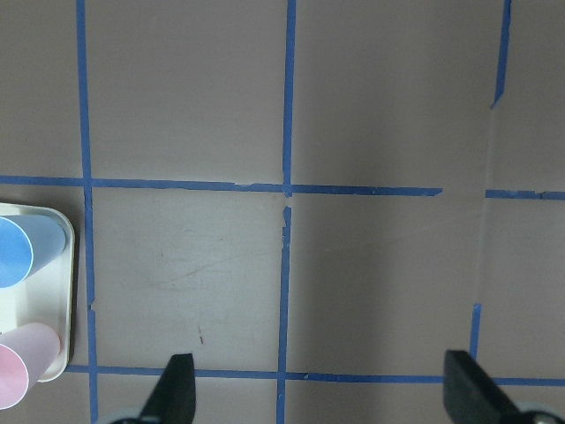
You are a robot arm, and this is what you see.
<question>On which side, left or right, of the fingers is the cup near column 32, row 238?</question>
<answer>Left</answer>
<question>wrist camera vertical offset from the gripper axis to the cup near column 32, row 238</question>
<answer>Up 0.2 cm</answer>
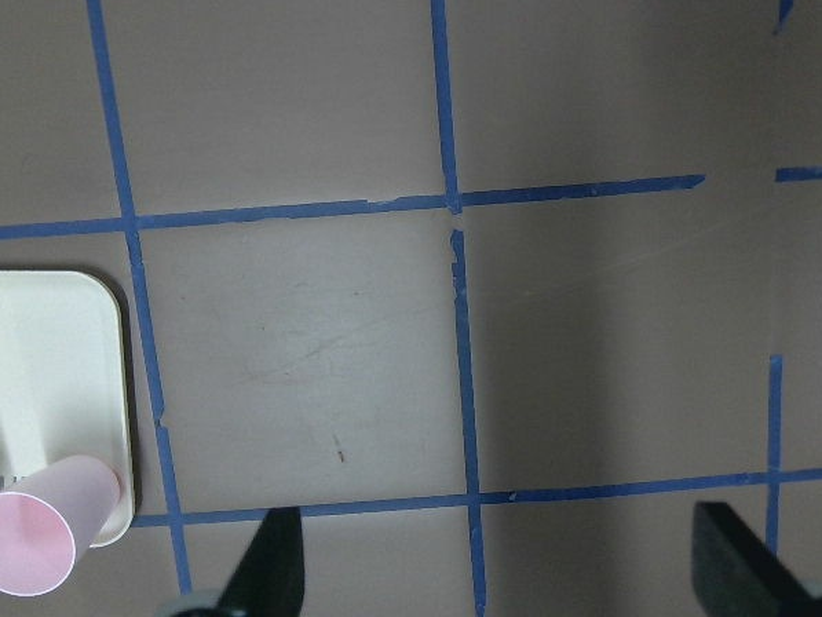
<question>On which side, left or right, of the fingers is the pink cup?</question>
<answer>Left</answer>
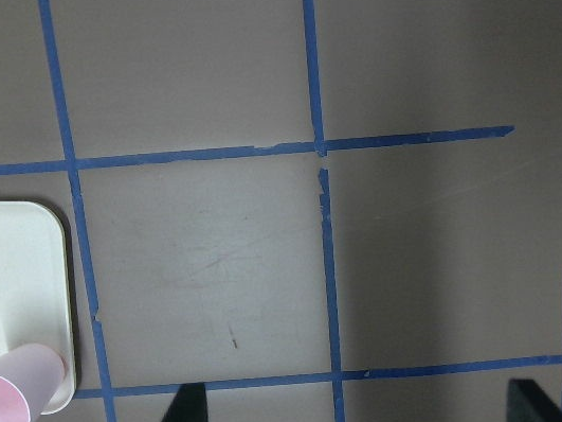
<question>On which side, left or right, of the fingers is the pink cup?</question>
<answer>Left</answer>
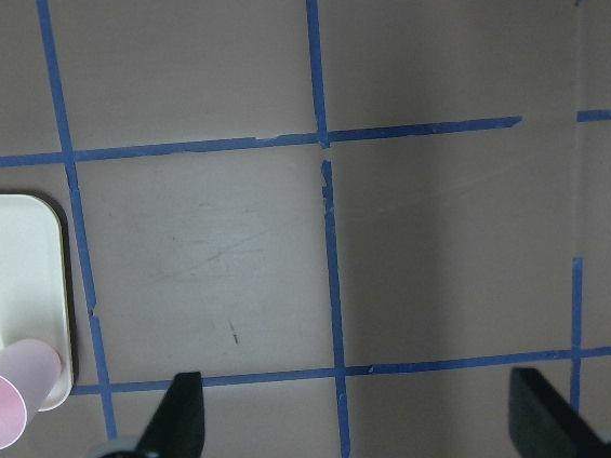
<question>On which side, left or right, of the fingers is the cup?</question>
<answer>Left</answer>
